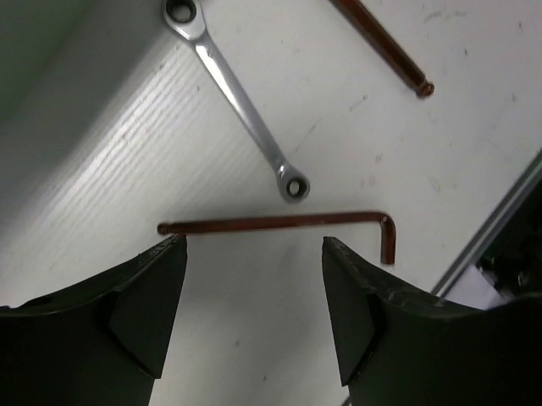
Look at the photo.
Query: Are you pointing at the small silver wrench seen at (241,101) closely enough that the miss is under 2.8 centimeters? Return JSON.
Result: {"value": true}
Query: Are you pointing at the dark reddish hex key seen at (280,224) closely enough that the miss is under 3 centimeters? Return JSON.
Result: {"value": false}
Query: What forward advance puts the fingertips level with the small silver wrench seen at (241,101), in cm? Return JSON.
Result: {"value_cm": 9.3}
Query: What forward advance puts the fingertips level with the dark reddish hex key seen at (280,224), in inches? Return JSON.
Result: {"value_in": 1.8}
